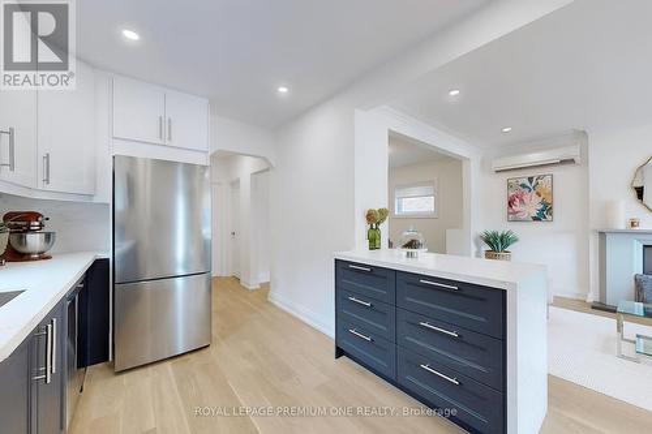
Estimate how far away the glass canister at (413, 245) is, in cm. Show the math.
Edge pixels: (411, 227), (411, 258)
True span ≈ 27.0 cm
Span in pixels = 258 − 227 = 31 px
Focal length ≈ 260 px
Depth = focal length × true span ÷ span in pixels = 260 × 27.0 ÷ 31 = 226.5 cm
